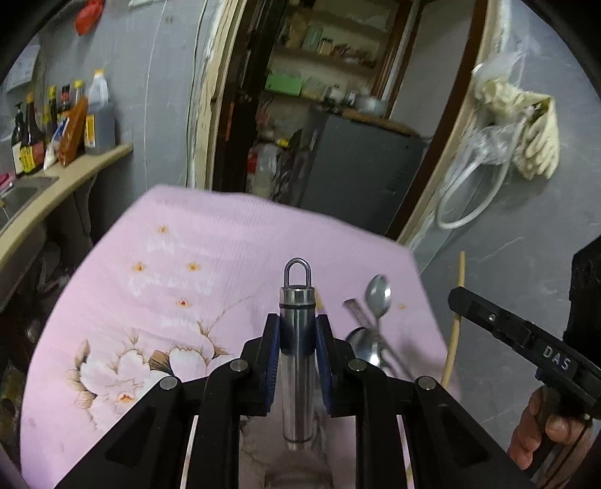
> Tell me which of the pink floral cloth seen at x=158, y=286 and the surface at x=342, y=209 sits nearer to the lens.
pink floral cloth seen at x=158, y=286
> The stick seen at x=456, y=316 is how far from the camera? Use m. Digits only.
0.136
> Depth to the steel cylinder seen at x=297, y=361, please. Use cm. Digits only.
11.3
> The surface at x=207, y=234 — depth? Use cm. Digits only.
27.9
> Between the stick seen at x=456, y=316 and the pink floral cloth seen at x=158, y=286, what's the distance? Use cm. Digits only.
27.5
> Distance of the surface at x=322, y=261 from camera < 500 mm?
yes
